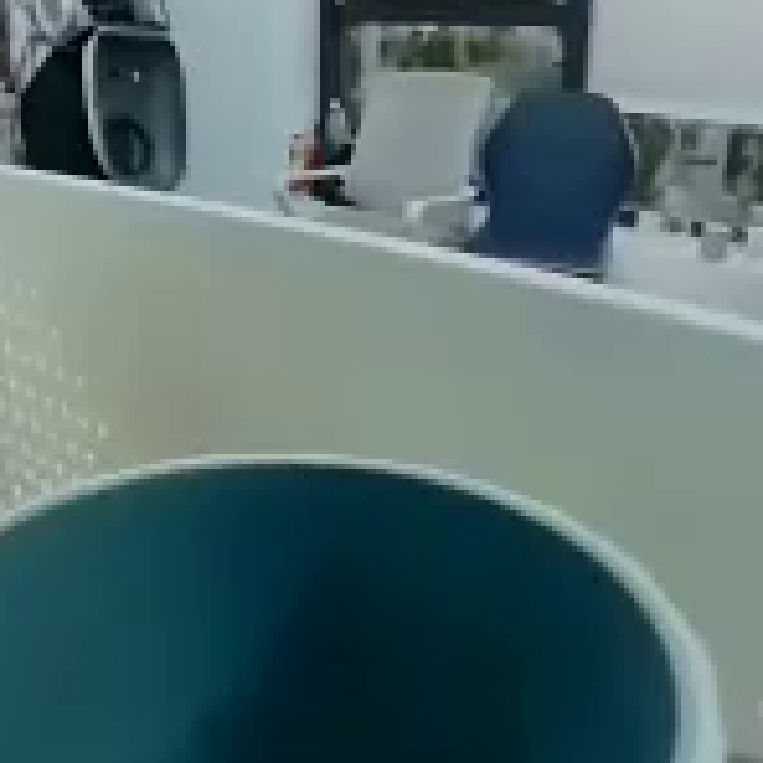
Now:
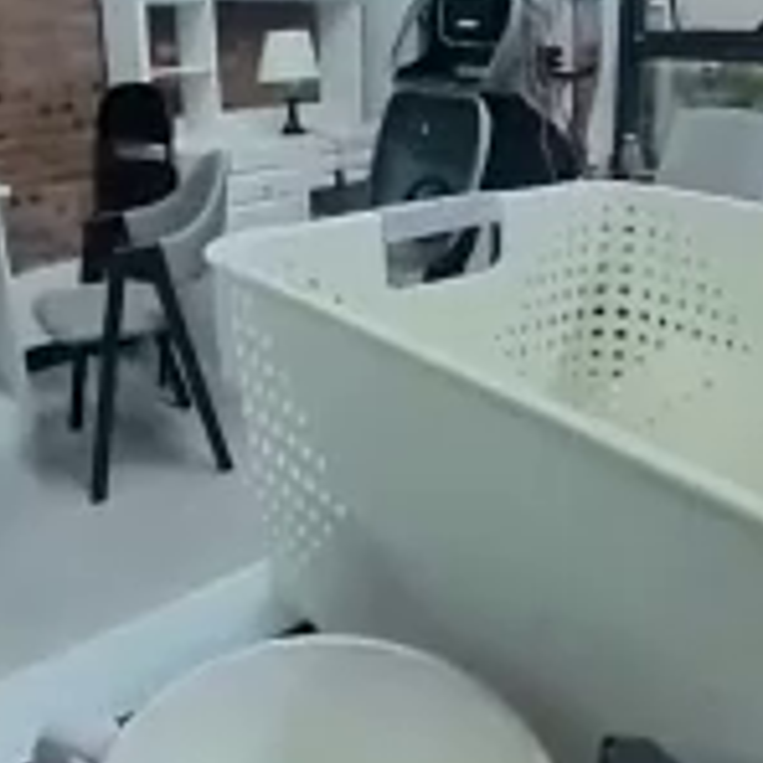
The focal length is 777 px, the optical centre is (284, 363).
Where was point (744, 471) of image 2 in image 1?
hidden
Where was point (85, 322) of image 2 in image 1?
out of view
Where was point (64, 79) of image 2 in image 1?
out of view
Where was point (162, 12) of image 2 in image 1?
out of view
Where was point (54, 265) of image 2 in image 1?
out of view
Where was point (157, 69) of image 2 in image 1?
out of view
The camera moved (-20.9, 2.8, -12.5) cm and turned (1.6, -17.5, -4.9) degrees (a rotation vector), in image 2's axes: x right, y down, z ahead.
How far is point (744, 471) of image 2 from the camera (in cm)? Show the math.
In image 1: hidden, so can't triangulate
Estimated depth: about 34.7 cm
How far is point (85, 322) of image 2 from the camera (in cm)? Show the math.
In image 1: out of view, so can't triangulate
Estimated depth: about 185.9 cm
